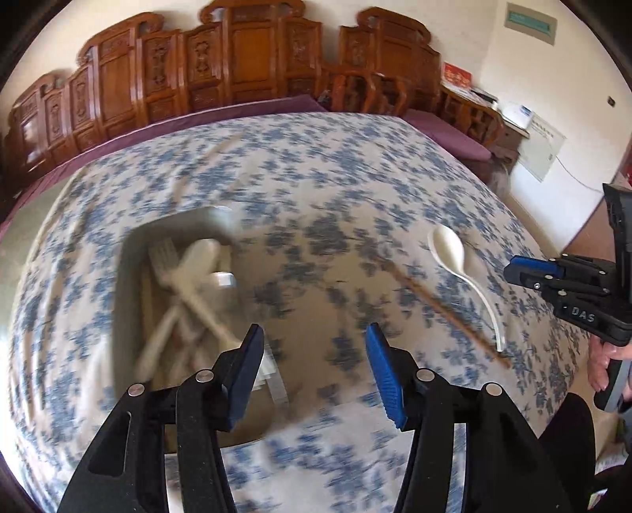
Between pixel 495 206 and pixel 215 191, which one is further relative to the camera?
pixel 495 206

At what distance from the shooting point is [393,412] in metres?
0.072

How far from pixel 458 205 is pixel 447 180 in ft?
0.269

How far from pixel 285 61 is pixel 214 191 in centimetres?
105.7

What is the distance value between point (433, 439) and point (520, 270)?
196 mm

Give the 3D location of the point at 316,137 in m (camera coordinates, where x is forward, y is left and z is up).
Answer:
(0.455, -0.003, 0.275)

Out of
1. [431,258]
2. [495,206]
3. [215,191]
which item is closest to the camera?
[431,258]

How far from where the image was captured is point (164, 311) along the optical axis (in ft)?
0.667

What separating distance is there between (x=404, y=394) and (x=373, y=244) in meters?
0.227

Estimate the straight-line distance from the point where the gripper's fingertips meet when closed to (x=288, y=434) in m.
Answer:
0.099

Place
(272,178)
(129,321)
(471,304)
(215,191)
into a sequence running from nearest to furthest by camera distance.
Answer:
(129,321), (471,304), (215,191), (272,178)

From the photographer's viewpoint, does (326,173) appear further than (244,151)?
No

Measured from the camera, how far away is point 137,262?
0.678 ft

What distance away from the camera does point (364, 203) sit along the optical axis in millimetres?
329

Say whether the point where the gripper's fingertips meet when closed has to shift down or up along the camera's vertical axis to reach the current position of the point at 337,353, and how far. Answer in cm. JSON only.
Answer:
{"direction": "down", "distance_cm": 3.9}

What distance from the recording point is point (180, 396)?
63 mm

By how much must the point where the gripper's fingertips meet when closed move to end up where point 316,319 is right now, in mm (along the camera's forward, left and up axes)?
(89, -2, -12)

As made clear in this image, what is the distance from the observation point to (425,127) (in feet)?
2.845

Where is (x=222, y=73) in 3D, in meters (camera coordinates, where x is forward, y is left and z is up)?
(0.812, 0.441, 0.924)

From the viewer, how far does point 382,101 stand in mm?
768

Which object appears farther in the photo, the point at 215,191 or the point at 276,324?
the point at 215,191

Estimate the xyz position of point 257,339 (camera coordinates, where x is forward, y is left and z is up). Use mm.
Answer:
(110, 27, -34)

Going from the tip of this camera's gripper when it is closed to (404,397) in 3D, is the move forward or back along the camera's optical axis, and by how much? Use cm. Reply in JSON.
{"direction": "back", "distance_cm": 6.1}

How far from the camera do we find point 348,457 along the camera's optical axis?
0.482 feet

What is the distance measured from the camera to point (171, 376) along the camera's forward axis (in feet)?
0.554

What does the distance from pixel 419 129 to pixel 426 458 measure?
108.1cm

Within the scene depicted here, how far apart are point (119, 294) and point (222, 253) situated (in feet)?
0.397
